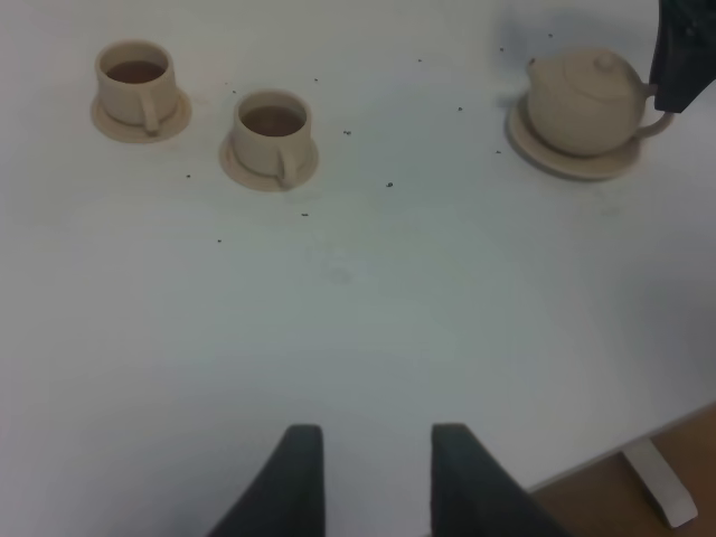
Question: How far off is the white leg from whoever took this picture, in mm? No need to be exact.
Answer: about 687 millimeters

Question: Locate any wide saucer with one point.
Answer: (559, 167)

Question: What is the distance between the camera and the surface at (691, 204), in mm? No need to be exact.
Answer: about 513 millimeters

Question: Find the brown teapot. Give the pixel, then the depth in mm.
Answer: (587, 101), 481 millimeters

